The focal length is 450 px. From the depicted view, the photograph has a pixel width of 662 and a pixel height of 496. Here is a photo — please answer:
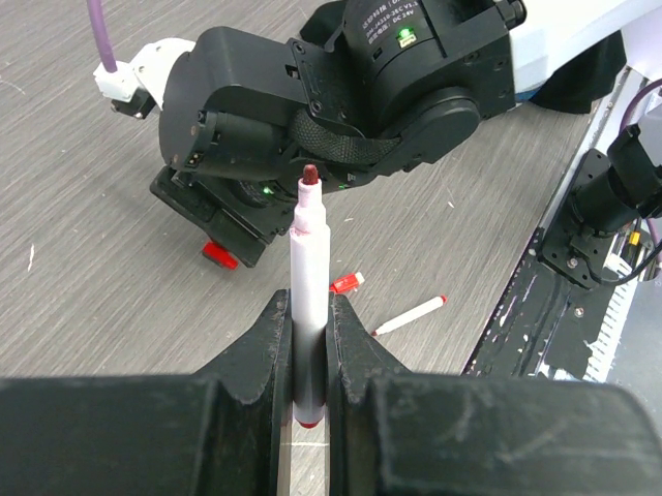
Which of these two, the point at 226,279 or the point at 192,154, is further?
the point at 226,279

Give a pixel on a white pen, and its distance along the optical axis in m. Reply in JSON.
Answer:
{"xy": [308, 259], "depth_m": 0.103}

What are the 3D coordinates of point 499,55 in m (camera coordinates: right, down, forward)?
(0.070, -0.080, 0.189)

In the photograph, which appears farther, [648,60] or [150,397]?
[648,60]

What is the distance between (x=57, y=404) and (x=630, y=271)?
615 millimetres

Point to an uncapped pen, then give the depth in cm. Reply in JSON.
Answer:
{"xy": [408, 315], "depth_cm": 43.3}

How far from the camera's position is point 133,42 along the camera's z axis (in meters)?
0.494

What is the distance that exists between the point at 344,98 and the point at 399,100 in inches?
1.41

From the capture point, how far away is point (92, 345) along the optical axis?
0.359 metres

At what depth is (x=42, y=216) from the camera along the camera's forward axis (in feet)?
1.283

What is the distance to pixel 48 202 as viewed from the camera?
1.306 feet

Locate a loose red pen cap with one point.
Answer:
(219, 255)

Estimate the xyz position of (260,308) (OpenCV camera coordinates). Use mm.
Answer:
(-65, 55, 406)

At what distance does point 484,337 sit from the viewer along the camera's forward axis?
45.3cm

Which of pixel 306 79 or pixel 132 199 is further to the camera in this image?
pixel 132 199

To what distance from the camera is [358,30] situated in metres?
0.212

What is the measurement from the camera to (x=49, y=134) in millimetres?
424

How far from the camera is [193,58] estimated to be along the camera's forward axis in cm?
19.1

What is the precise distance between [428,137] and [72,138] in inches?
14.83
